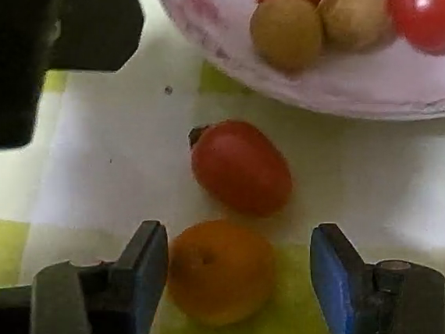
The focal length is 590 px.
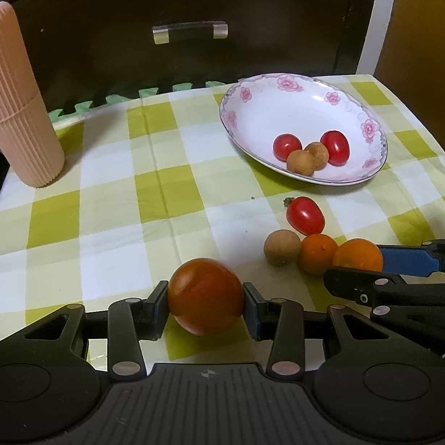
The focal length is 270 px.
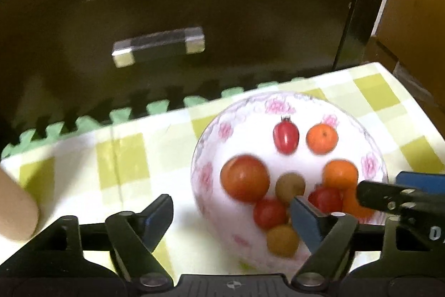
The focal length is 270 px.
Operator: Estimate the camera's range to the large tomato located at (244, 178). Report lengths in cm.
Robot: 21.0 cm
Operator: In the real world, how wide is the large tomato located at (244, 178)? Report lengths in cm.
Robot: 4.2 cm
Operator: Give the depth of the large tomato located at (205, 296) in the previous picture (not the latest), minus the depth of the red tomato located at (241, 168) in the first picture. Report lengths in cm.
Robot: -5.4 cm
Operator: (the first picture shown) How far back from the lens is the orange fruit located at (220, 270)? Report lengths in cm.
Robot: 14.2 cm
